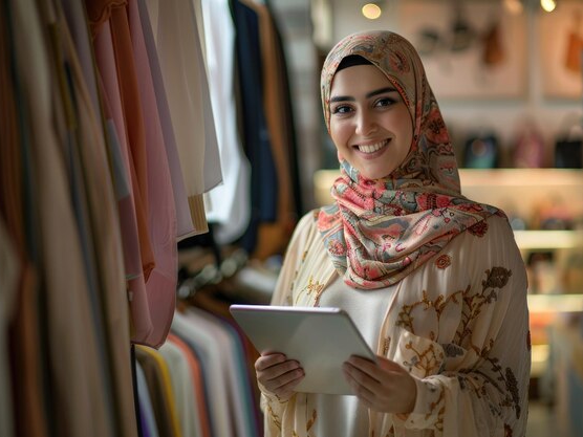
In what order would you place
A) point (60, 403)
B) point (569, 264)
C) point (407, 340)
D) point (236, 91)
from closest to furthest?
point (60, 403) < point (407, 340) < point (236, 91) < point (569, 264)

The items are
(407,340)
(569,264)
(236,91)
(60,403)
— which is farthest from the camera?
(569,264)

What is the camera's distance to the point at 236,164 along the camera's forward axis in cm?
270

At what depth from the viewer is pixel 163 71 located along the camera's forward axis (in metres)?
1.49

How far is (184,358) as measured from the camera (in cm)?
188

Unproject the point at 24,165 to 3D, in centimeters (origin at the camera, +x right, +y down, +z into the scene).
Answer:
(-34, -7, 95)

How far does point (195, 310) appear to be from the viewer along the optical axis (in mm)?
2194

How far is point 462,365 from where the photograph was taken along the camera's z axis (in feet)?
4.43

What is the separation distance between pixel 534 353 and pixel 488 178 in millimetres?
1035

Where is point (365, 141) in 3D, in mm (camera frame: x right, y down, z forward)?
(142, -147, 1417)

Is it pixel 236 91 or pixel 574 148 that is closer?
pixel 236 91

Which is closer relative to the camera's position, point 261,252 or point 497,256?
point 497,256

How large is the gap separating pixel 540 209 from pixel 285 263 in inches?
118

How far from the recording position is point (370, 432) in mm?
1361

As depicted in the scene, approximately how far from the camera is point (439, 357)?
1323 millimetres

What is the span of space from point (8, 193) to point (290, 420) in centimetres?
75

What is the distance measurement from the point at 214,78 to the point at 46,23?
1748mm

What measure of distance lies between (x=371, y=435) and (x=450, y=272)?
33 centimetres

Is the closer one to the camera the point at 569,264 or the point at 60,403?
the point at 60,403

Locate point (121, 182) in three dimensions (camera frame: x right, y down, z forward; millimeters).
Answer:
(-259, -54, 1124)

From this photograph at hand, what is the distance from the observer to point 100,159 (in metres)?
1.03

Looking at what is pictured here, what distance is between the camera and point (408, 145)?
144 centimetres

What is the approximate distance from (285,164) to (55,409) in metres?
2.19
